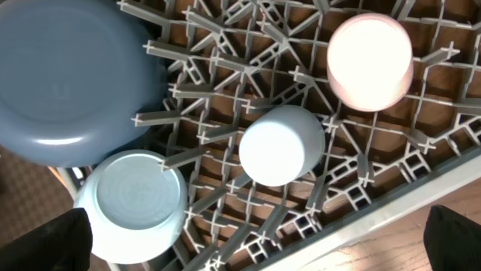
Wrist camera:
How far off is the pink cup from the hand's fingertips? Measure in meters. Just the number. 0.171
